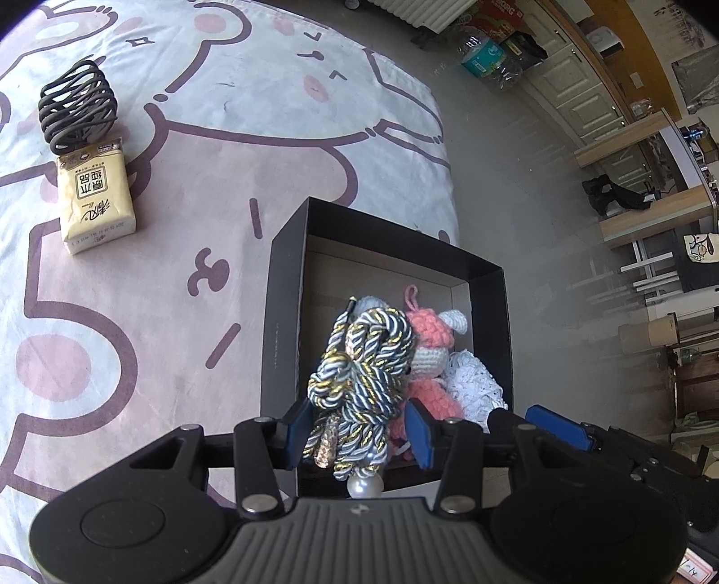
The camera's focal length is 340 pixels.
what is distance of the spot at x=313, y=123 to the camera
=> 30 cm.
Out of the spot at x=322, y=459 and the spot at x=218, y=294, which is closer in?
=> The spot at x=322, y=459.
Find the distance between the spot at x=147, y=338 and the camera.
=> 19 cm.
In this image, is the spot at x=615, y=443 over 27 cm away from the camera? (yes/no)
=> No.
What's the depth to the spot at x=433, y=360?
=> 25 cm.
Guess how far the spot at x=209, y=136 is from the lens.
=> 24 cm.
